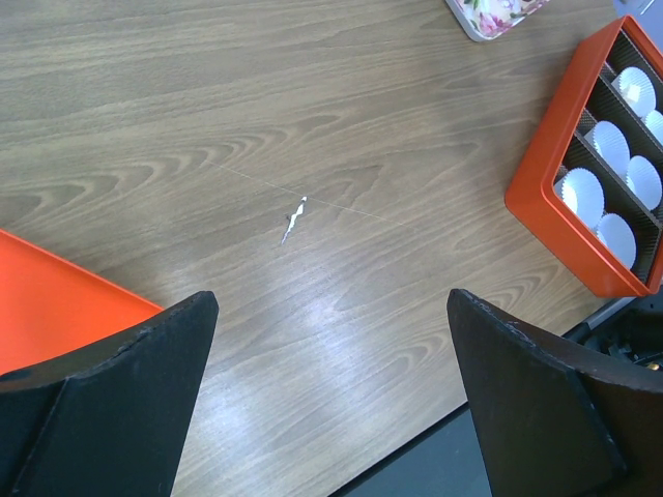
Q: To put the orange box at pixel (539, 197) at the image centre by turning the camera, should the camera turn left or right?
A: right
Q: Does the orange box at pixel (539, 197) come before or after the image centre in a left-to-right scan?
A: after
